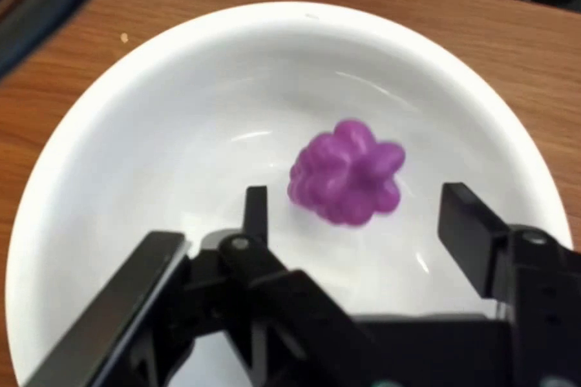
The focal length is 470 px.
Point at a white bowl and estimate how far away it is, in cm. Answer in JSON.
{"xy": [196, 119], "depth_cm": 22.1}
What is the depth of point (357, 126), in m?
0.201
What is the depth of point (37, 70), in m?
0.260
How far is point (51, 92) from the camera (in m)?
0.259
